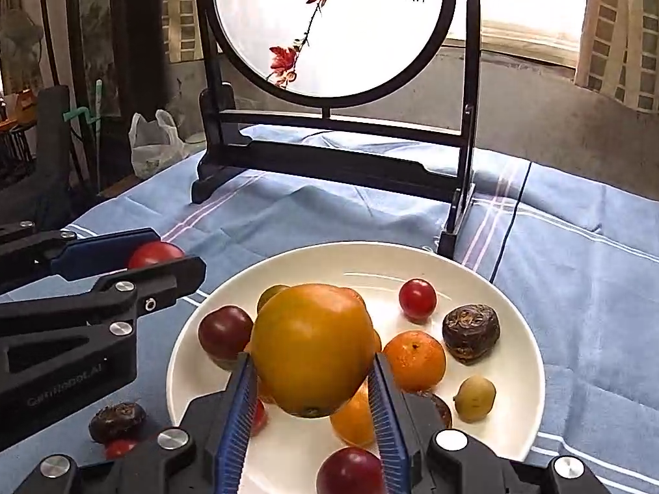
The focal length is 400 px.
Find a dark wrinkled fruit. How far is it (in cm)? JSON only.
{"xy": [471, 326], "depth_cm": 26.8}
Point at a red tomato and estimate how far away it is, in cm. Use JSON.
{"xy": [149, 253], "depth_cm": 17.1}
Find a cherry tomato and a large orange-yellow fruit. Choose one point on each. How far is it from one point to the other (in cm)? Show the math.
Cherry tomato: pixel (417, 300), depth ≈ 30.2 cm
Large orange-yellow fruit: pixel (312, 344), depth ≈ 10.1 cm
Difference across the image ≈ 8.1 cm
Depth difference = 30.2 - 10.1 = 20.1 cm
Total distance = √(difference across the image² + depth difference²) = √(8.1² + 20.1²) = 21.7 cm
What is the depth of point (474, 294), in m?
0.30
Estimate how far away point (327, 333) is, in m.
0.10
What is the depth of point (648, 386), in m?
0.23
